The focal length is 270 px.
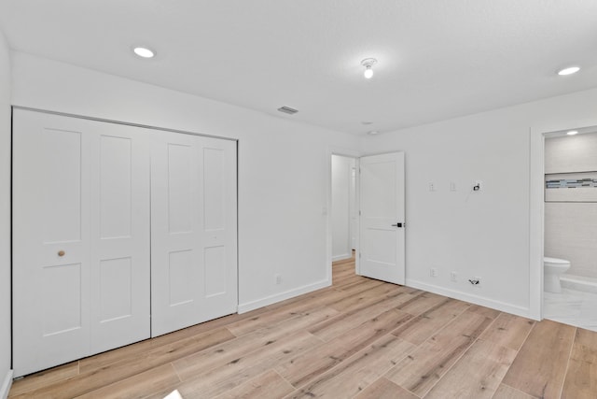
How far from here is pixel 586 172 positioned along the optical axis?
417 cm

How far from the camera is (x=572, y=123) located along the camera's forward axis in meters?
2.84

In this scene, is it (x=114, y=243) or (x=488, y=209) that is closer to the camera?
(x=114, y=243)

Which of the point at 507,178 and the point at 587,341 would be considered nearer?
the point at 587,341

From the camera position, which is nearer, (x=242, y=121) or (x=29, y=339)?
(x=29, y=339)

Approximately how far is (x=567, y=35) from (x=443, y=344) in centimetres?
257

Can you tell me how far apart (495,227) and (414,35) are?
104 inches

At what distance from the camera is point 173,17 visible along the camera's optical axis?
167cm

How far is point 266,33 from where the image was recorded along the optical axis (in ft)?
5.99

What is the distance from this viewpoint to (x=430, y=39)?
188 cm

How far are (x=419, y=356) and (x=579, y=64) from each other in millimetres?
2733

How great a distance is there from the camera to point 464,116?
3604 mm

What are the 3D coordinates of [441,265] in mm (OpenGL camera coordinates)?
(2006, -928, -3844)

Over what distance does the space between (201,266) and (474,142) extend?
3651 mm

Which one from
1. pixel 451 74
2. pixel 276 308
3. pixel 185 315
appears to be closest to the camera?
pixel 451 74

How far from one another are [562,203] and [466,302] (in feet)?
8.22

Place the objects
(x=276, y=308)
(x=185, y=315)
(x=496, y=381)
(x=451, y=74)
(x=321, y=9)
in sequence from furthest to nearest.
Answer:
(x=276, y=308)
(x=185, y=315)
(x=451, y=74)
(x=496, y=381)
(x=321, y=9)

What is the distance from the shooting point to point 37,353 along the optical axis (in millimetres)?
2123

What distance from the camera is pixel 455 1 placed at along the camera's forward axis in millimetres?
1520

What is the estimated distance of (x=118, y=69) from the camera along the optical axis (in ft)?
7.64

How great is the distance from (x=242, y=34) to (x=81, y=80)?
1.50 metres

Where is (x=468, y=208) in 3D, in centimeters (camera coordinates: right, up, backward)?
(222, -12, -357)

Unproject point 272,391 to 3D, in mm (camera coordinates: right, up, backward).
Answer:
(-181, -1355, -1934)
